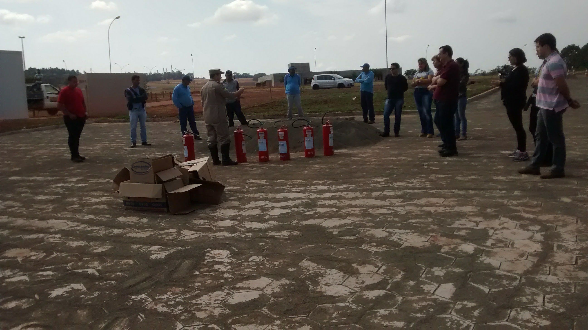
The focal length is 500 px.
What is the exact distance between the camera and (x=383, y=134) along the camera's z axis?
12211 mm

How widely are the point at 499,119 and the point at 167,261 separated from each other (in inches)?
540

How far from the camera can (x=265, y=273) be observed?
13.0 feet

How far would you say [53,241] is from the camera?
203 inches

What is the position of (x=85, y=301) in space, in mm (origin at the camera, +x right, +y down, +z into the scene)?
(-1519, 993, 3646)

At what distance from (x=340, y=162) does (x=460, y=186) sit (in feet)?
9.47

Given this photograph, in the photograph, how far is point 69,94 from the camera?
1033 centimetres

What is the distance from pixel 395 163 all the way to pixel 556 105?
2.87 meters

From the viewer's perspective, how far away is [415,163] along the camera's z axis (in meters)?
8.45

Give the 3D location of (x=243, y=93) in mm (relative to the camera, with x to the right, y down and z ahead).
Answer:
(-4735, -6775, 47438)

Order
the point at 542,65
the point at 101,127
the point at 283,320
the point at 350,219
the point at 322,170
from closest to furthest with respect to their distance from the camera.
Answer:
the point at 283,320
the point at 350,219
the point at 542,65
the point at 322,170
the point at 101,127

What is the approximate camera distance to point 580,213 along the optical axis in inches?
200

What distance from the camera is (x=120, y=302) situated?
359 centimetres

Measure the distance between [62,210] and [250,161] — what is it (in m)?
4.07

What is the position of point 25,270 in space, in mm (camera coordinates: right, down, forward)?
(-2339, 917, 4359)

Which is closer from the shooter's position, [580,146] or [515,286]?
[515,286]

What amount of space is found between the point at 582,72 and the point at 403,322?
6120 cm

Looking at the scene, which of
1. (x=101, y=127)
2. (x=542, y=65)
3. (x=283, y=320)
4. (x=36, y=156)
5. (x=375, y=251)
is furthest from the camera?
(x=101, y=127)

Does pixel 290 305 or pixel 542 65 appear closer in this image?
pixel 290 305

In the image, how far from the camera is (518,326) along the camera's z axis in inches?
117

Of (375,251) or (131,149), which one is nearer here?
(375,251)

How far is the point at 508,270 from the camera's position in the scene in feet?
12.4

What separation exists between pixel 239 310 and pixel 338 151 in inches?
293
